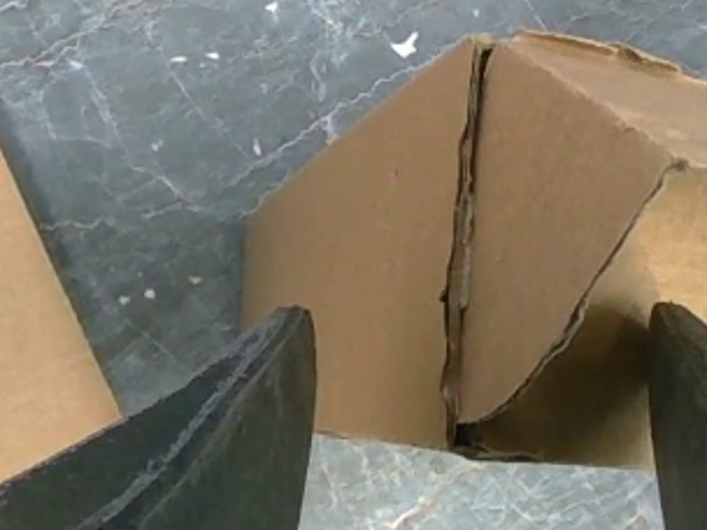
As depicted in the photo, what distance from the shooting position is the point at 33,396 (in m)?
0.272

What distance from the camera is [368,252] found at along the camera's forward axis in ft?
0.660

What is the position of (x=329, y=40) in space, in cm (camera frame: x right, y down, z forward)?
(-0.7, -7.5, 33.4)

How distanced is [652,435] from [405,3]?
0.751 feet

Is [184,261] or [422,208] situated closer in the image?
[422,208]

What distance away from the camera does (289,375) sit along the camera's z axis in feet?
0.434

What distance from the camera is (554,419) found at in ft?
0.492

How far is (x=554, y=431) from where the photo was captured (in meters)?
0.150

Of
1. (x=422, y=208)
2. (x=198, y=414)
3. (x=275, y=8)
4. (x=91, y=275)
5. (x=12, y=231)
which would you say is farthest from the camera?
(x=275, y=8)

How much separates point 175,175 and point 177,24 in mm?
49

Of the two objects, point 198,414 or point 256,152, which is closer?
point 198,414

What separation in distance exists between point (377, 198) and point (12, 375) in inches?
4.82

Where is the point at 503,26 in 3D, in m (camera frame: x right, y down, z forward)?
(0.054, -0.086, 0.353)

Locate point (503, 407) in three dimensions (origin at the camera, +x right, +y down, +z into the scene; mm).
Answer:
(22, 21, 148)

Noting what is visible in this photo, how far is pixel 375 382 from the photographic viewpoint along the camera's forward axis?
18.7cm

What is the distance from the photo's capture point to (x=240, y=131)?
32.1 cm

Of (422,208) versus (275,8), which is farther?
(275,8)

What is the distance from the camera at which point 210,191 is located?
31.6 centimetres

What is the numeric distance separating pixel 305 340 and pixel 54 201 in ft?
0.600

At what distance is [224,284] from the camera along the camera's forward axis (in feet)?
1.027

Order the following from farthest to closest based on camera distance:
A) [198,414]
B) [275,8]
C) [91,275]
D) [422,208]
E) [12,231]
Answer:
[275,8] > [91,275] > [12,231] > [422,208] > [198,414]

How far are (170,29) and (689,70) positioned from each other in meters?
0.194

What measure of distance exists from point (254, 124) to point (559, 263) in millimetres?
197
